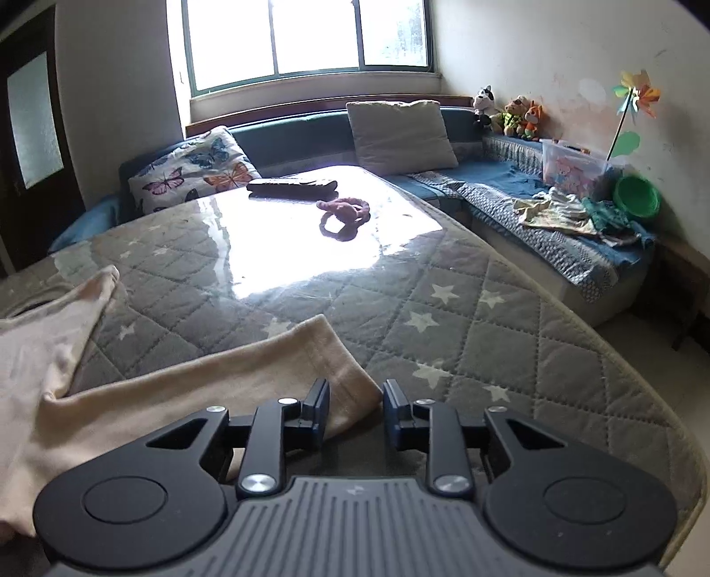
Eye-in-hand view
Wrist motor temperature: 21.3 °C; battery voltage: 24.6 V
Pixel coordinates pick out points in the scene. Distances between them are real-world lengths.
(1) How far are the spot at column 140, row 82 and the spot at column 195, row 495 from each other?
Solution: 216.7 centimetres
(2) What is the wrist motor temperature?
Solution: The wrist motor temperature is 21.3 °C.
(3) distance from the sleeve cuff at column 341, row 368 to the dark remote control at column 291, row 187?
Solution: 39.6 centimetres
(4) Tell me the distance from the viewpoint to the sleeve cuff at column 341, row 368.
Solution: 16.1 centimetres
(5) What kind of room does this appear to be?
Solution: It looks like a living room with a sofa running under the window.
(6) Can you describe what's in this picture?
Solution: A black gripper is at a beige garment on a quilted-patterned table, with a dark remote and a hair-tie-like loop farther back and a blue sofa with pillows and stuffed toys behind.
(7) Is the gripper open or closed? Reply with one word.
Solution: Closed
